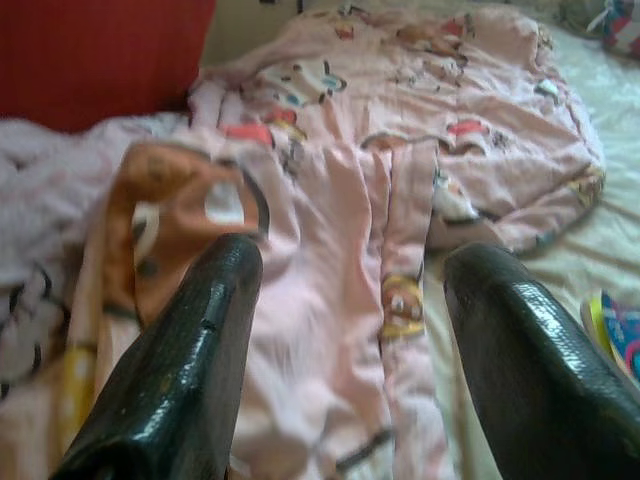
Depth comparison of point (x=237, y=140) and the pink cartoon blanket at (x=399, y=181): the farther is the pink cartoon blanket at (x=399, y=181).
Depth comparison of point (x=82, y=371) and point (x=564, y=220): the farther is point (x=564, y=220).
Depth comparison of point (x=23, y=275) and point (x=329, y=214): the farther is point (x=329, y=214).
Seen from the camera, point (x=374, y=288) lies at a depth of 35.4 centimeters.
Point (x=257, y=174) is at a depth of 34.4 centimeters.
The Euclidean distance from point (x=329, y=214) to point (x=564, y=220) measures 28.2 centimeters.
